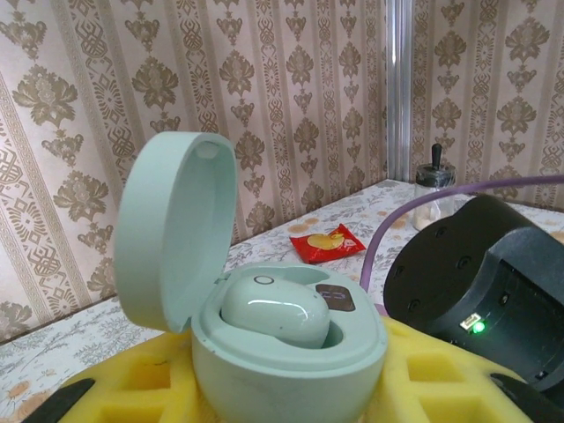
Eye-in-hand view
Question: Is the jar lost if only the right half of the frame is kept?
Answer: no

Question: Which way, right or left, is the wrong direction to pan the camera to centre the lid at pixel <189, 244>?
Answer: right

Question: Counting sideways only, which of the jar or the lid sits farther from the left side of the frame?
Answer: the jar

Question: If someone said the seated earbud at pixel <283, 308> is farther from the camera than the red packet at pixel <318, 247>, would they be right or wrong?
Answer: wrong

